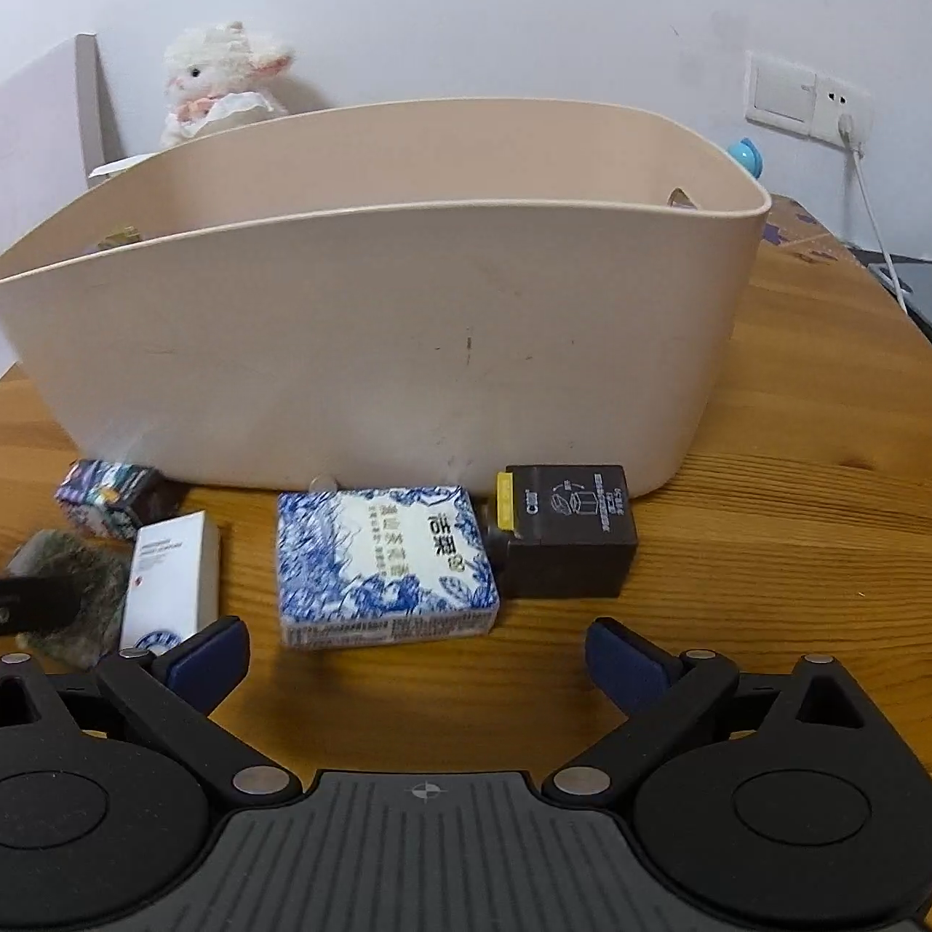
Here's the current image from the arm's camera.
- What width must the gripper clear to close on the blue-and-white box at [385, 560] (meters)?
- 0.064 meters
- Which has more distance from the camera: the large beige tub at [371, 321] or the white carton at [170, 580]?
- the white carton
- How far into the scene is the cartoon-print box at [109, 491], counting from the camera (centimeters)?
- 19.6 centimeters
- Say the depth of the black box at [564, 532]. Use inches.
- 6.1 inches
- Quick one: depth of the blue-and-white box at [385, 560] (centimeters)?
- 15.9 centimeters
